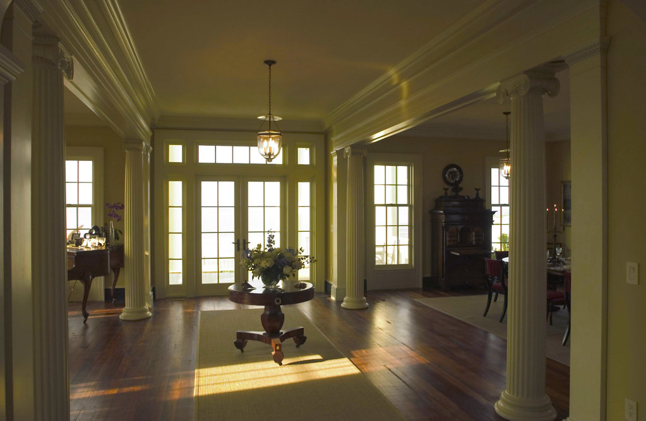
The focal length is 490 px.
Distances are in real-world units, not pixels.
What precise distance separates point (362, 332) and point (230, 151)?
13.8ft

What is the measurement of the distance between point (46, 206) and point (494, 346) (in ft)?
15.5

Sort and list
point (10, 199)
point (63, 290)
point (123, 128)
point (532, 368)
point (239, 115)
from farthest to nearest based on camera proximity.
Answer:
point (239, 115) > point (123, 128) > point (532, 368) > point (63, 290) > point (10, 199)

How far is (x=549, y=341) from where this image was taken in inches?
224

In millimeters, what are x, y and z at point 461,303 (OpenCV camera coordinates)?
(2236, 1501, 7918)

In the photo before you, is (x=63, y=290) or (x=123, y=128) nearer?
(x=63, y=290)

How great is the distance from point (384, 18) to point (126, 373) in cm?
395

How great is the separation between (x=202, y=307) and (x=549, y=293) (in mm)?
4997

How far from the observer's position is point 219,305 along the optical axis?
7797 mm

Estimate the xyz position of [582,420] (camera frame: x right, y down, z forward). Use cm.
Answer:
(162, 131, 306)

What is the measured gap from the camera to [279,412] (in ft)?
12.3

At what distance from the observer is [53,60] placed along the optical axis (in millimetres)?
2795

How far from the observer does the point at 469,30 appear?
4023mm

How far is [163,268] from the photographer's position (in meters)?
8.37

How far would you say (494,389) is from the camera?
4246 mm

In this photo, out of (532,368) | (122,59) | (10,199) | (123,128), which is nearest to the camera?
(10,199)

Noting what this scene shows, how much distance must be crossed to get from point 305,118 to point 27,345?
6.67 m

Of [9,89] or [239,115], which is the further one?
[239,115]

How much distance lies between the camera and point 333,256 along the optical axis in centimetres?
847

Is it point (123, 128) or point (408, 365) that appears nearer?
point (408, 365)

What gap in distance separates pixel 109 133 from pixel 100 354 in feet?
14.5

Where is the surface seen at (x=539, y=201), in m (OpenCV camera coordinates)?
(1.61, -0.07, 3.64)

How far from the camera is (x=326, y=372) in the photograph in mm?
4645
